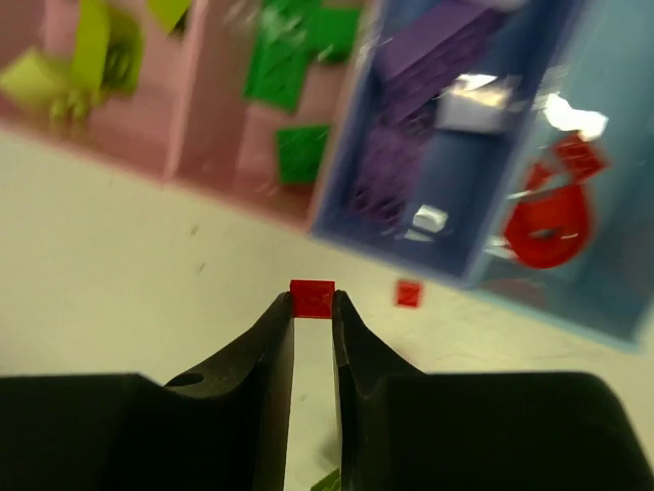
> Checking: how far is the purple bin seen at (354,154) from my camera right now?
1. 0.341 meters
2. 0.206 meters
2
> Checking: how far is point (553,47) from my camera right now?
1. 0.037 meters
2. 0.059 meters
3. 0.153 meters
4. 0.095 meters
3
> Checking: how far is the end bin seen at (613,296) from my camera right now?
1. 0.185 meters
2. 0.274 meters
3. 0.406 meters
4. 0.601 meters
1
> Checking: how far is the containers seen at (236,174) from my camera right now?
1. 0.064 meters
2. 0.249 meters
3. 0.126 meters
2
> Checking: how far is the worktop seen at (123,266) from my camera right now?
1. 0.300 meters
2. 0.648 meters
1
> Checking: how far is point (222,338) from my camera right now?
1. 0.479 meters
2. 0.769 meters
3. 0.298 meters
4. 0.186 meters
3
